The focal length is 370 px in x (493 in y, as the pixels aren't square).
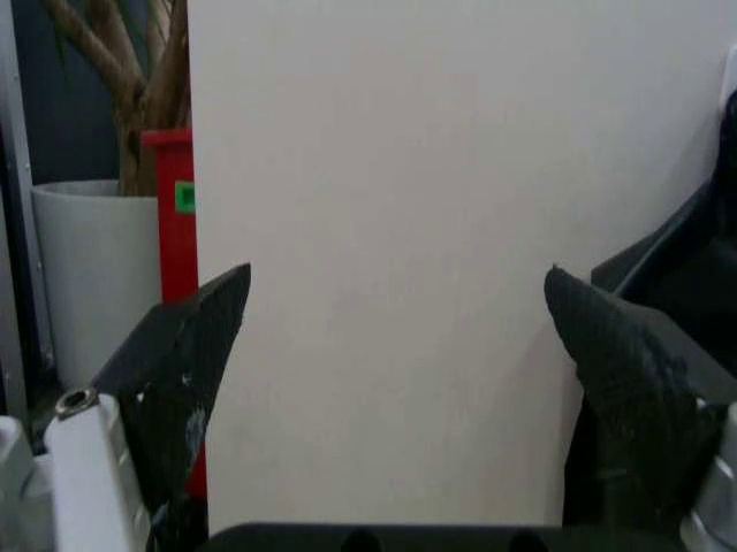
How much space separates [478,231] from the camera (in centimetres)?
42.9

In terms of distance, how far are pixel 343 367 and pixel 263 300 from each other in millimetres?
124

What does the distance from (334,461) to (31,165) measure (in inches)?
38.18

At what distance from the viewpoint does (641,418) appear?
83 millimetres

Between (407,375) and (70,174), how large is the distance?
3.327 feet

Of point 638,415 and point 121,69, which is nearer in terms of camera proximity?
point 638,415

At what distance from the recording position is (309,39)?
0.427 meters

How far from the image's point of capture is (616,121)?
0.388 metres

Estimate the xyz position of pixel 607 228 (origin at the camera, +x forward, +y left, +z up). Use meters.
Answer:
(0.405, -0.262, 0.045)

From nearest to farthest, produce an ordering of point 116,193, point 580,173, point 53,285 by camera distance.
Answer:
1. point 580,173
2. point 53,285
3. point 116,193

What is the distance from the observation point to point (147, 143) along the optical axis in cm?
62.9

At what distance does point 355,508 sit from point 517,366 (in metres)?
0.261

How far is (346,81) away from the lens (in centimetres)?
42.7

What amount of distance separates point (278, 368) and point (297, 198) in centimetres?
17.3

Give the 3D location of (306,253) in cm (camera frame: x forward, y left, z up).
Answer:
(46.8, 7.6, 2.7)

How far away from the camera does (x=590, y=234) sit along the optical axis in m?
0.409

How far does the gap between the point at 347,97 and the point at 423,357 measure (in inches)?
9.86

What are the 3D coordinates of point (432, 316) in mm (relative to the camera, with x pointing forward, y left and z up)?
(453, -79, -31)

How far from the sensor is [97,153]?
1.004 m

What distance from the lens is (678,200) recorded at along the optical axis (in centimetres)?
38.9

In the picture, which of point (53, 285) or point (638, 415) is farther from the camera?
point (53, 285)

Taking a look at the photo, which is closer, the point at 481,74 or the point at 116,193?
the point at 481,74

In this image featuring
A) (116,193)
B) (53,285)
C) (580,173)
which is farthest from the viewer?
(116,193)
